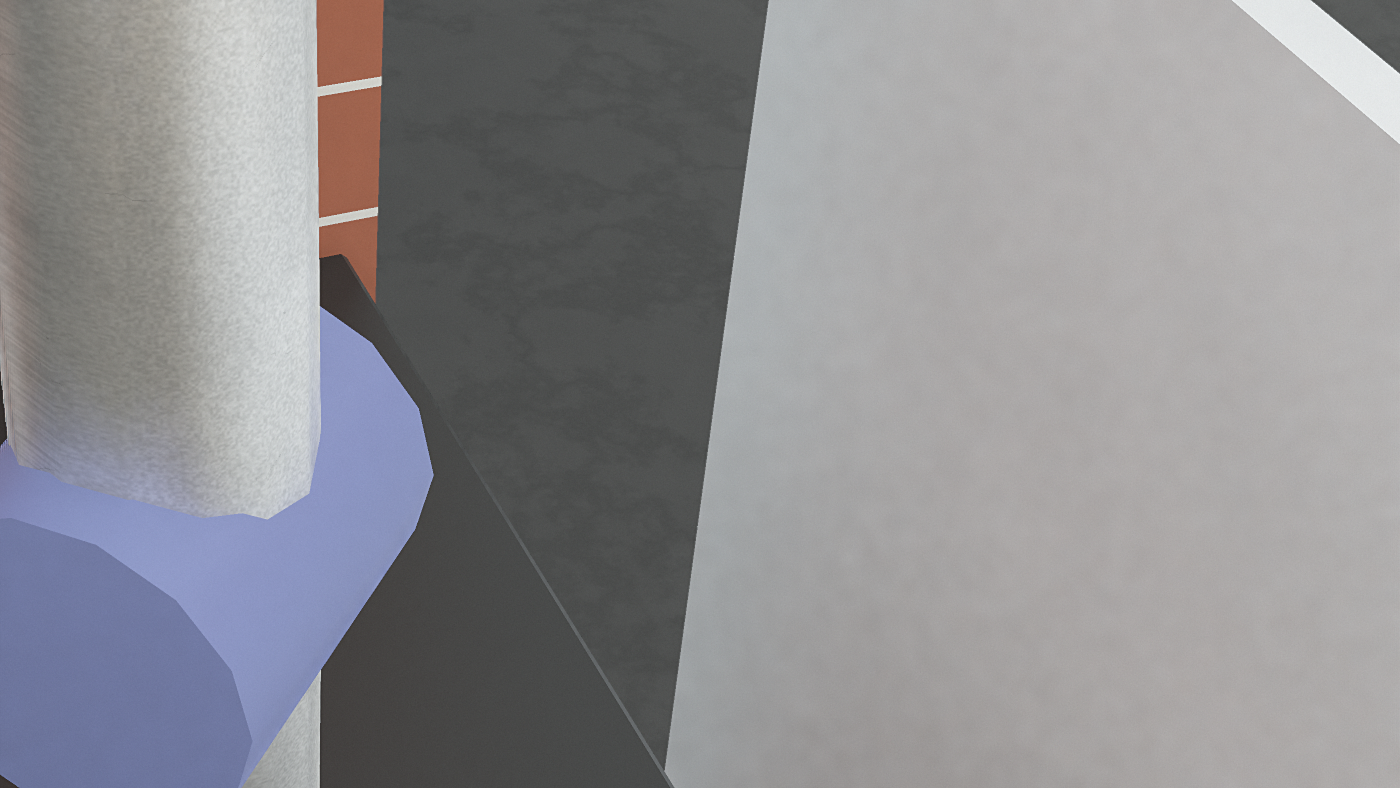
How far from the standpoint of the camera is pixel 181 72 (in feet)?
1.192

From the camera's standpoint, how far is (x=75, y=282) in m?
0.386

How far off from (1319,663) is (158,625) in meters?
0.352

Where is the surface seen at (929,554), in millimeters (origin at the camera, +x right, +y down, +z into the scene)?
(75, 52, 838)

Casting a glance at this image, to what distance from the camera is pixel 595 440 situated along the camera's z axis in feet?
7.195

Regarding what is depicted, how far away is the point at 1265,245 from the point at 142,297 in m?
0.342

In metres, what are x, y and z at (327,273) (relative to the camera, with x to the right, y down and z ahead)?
(-0.117, -0.038, 0.807)

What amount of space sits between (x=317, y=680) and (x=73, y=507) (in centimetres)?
7.9

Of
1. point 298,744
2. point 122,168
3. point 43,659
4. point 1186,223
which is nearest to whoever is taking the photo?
point 122,168

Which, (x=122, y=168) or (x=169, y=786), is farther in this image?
(x=169, y=786)

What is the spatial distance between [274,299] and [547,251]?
2.003m

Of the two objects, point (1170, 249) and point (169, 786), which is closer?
point (169, 786)

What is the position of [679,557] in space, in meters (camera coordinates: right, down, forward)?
(-0.017, 0.133, 2.089)

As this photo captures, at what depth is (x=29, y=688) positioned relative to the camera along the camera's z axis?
428 millimetres

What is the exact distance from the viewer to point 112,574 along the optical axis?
0.405m

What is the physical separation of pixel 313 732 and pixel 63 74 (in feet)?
0.520

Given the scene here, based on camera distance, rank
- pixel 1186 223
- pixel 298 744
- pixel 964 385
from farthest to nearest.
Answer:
pixel 964 385
pixel 1186 223
pixel 298 744

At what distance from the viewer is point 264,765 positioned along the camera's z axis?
460 mm

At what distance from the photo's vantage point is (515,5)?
2737 mm

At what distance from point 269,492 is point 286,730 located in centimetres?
6.0

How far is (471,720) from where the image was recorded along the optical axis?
2.183 ft

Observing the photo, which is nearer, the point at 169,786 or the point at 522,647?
the point at 169,786

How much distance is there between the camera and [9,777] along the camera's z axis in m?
0.445
